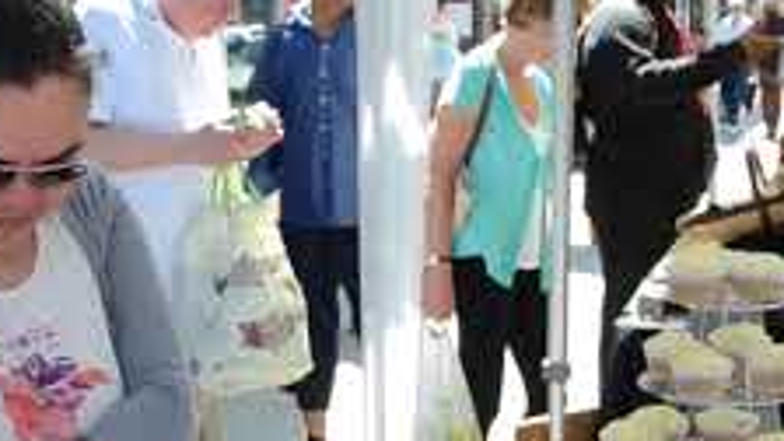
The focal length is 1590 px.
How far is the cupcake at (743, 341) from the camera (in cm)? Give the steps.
Edges: (708, 341), (772, 341)
Physical size ≈ 11.2 cm
Size in pixels = 772 - 708 = 64 px
Depth = focal length * physical size / size in pixels = 1590 * 11.2 / 64 = 278.2 cm
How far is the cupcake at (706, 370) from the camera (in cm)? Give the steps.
Edges: (670, 370), (734, 370)
Physical size ≈ 10.7 cm
Size in pixels = 734 - 670 = 64 px
Depth = focal length * physical size / size in pixels = 1590 * 10.7 / 64 = 265.8 cm
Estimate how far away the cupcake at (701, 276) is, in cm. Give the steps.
Edges: (698, 241), (698, 310)
Physical size ≈ 12.8 cm
Size in pixels = 310 - 241 = 69 px
Depth = focal length * physical size / size in pixels = 1590 * 12.8 / 69 = 295.0 cm
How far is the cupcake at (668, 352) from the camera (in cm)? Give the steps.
Edges: (680, 330), (650, 372)
Physical size ≈ 8.8 cm
Size in pixels = sqrt((680 - 650)^2 + (372 - 330)^2) = 52 px
Depth = focal length * physical size / size in pixels = 1590 * 8.8 / 52 = 269.1 cm
